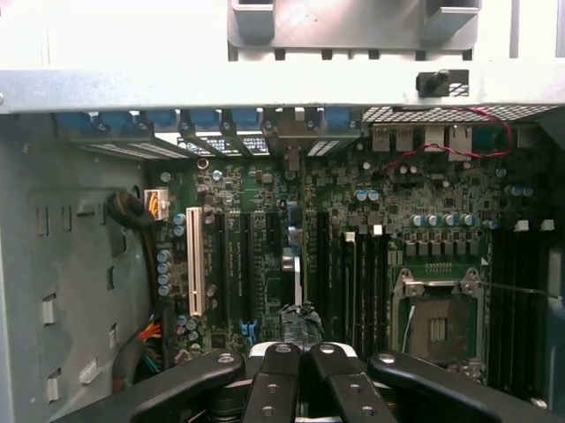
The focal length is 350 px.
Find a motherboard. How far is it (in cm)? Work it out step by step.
Location: (381, 237)
Opposite edges: (156, 239), (538, 261)
Apparent span = sqrt((538 - 156)^2 + (261 - 239)^2) = 383 px
Real span ≈ 31.4 cm
Distance from the camera = focal length * real span / apparent span = 350 * 31.4 / 383 = 28.7 cm
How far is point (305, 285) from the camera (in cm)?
28.3
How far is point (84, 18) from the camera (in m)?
0.294
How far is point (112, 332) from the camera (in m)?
0.228
